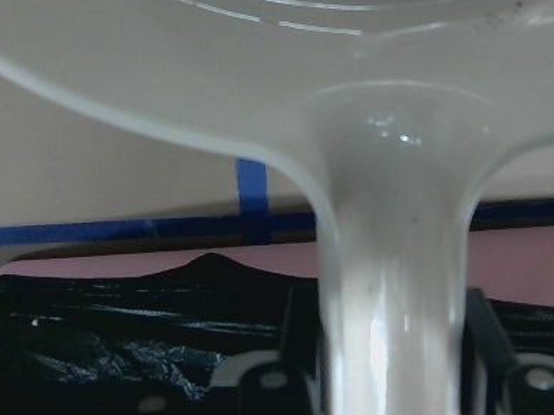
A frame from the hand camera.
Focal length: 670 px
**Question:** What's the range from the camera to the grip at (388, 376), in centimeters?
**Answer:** 14.8 centimetres.

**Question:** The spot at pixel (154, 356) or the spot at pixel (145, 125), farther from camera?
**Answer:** The spot at pixel (154, 356).

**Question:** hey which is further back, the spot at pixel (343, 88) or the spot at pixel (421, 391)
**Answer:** The spot at pixel (343, 88).

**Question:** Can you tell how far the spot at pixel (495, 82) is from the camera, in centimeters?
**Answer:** 16.6 centimetres.

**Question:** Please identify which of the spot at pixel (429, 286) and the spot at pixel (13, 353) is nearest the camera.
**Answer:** The spot at pixel (429, 286).

